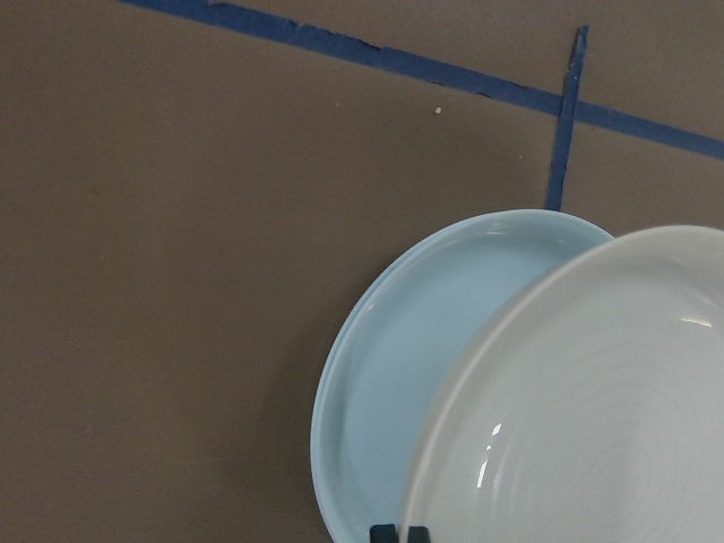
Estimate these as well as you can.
Find a smooth pale blue plate. Give the pixel, then the depth in centimetres.
<396, 375>, 23.6 centimeters
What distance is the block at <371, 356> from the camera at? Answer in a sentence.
I don't see the block anywhere in the frame.
